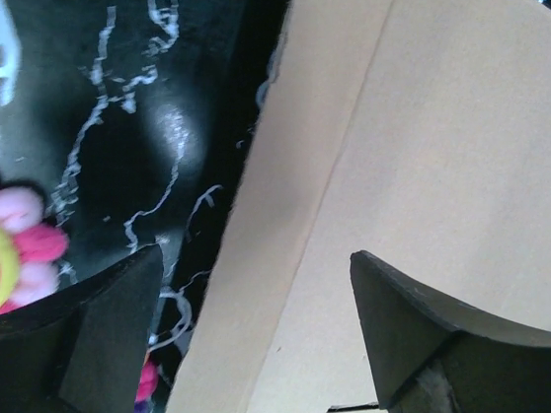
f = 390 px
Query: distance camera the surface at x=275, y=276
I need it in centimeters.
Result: It's roughly 18.9 centimeters from the lens.
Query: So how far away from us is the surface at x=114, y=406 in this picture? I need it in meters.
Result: Roughly 0.102 meters from the viewpoint.
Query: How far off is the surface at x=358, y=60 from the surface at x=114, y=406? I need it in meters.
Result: I get 0.155 meters.
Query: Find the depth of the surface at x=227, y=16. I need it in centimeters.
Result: Roughly 13.8 centimeters.
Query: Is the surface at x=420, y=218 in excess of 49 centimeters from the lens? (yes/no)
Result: No.
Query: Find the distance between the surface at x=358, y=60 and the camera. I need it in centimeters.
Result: It's about 16.5 centimeters away.
